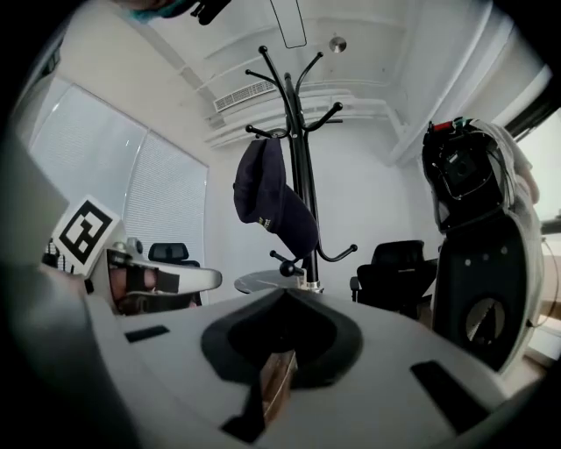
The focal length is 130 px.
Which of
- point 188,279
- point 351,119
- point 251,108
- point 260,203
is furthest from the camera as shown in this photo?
point 351,119

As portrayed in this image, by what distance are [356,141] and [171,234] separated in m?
2.806

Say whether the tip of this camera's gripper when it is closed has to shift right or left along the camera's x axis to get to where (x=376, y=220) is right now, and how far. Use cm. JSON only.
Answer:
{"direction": "right", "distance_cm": 116.3}

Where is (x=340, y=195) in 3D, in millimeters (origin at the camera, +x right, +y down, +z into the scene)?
(729, -351, 1611)

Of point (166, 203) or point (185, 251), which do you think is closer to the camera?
point (185, 251)

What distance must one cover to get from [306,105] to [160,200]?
2.158 metres

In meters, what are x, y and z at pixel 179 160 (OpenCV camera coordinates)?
(-1.410, -0.841, 1.415)

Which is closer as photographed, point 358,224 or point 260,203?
point 260,203

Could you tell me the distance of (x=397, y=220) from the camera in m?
1.391

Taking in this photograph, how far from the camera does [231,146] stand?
2.224 m

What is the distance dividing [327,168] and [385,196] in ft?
2.825

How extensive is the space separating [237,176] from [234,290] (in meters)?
1.995

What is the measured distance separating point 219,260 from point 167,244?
3.248ft

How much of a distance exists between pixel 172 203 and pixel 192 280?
1797mm

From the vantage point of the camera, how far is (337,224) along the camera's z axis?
1.572 metres

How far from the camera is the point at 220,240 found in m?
1.946

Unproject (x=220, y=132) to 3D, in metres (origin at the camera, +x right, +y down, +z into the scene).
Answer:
(-0.987, -1.396, 1.718)

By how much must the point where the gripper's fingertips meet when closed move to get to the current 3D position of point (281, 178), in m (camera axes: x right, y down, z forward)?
(0.003, -0.131, 0.123)

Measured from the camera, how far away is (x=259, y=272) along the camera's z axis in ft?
5.170

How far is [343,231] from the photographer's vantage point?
154.6 cm

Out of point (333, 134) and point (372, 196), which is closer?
point (372, 196)

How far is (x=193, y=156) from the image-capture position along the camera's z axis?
1630 millimetres

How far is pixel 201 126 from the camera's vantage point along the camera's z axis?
171.5 centimetres

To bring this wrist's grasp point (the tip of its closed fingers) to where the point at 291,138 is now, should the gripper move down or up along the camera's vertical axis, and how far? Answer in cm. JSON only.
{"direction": "up", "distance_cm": 27.4}

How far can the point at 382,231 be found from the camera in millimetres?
1425

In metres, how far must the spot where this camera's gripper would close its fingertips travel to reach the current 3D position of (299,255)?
0.154

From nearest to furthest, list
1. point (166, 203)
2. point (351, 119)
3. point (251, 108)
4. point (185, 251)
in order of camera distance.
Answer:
point (185, 251)
point (166, 203)
point (251, 108)
point (351, 119)
